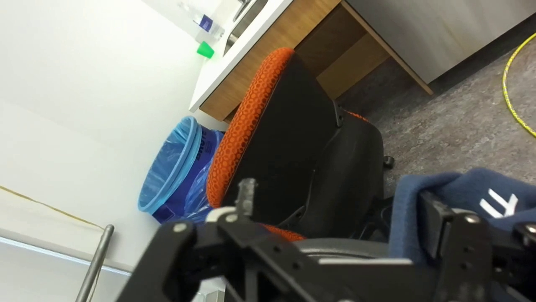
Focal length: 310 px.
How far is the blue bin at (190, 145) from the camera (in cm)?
141.5
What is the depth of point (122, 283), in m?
1.53
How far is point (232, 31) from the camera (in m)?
1.57
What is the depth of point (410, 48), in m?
1.25
